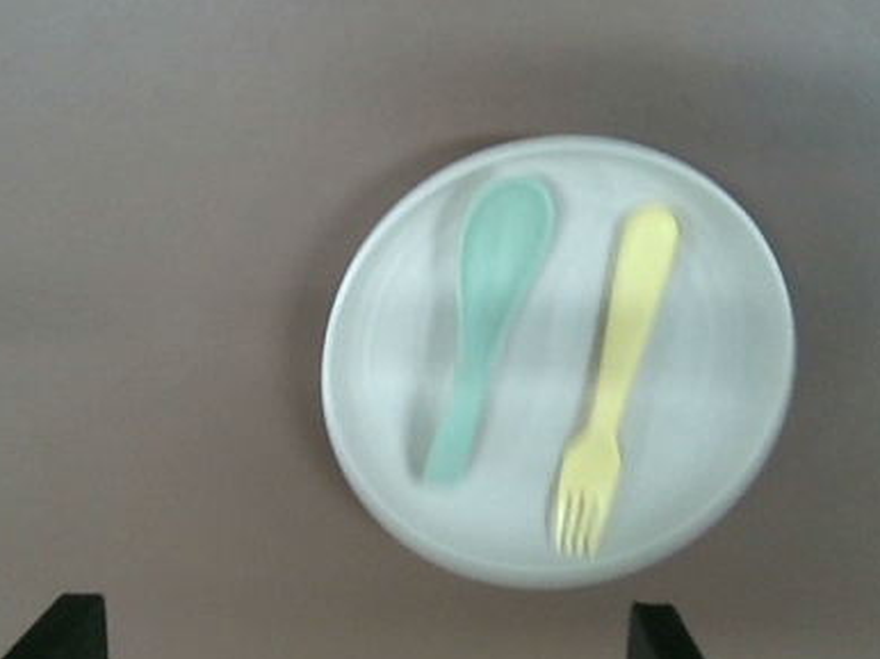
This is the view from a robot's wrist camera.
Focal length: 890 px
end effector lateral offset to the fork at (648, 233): Right by 0.10 meters.
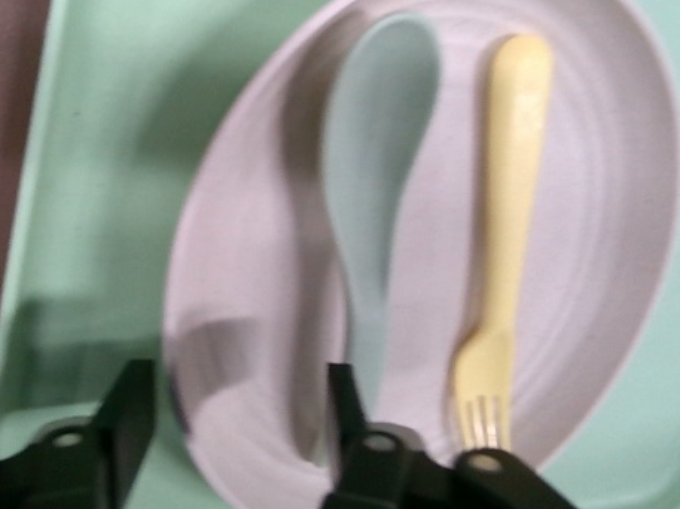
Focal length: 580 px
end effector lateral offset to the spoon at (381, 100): Right by 0.04 meters.
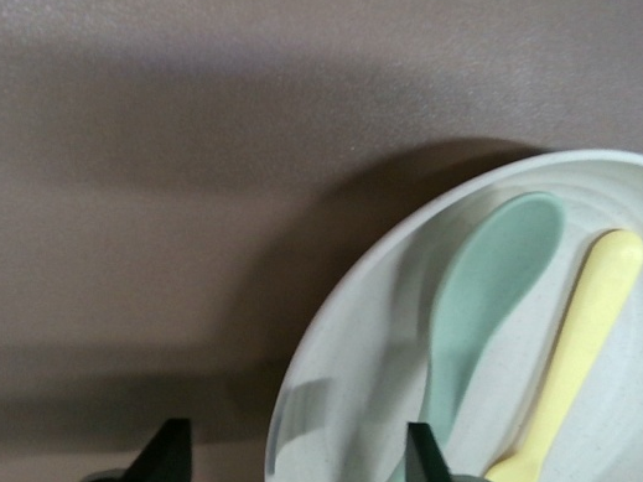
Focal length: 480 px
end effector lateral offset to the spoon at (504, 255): Right by 0.07 meters.
